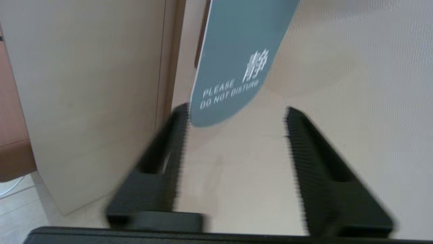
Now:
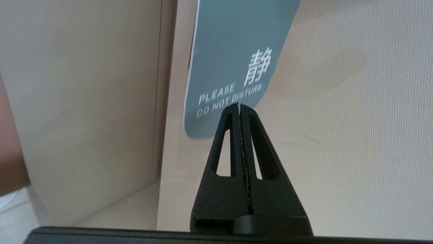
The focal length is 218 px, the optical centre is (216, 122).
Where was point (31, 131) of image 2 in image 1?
[37, 119]
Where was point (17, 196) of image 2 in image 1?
[22, 181]
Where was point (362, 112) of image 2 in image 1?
[352, 109]
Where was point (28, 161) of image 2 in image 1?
[34, 148]
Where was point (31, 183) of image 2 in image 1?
[37, 169]
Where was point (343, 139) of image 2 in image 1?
[334, 134]
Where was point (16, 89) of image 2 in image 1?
[24, 78]
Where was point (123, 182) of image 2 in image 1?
[124, 170]
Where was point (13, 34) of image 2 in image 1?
[21, 24]
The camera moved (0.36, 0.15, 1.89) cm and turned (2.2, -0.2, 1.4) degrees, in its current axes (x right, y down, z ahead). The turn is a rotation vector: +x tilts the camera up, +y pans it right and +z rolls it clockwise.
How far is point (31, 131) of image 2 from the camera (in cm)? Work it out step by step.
In image 1: (37, 119)
Lens distortion: small
Corrected for the turn = (37, 119) rotated by (-2.2, 0.2, -1.4) degrees = (38, 132)
Parallax in x = 38 - 31 = 7 px, too small to triangulate
Depth by eye ≈ 55.6 cm
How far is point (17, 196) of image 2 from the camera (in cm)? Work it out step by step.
In image 1: (22, 181)
Lens distortion: small
Corrected for the turn = (22, 181) rotated by (-2.2, 0.2, -1.4) degrees = (23, 195)
Parallax in x = 23 - 17 = 6 px, too small to triangulate
Depth by eye ≈ 86.0 cm
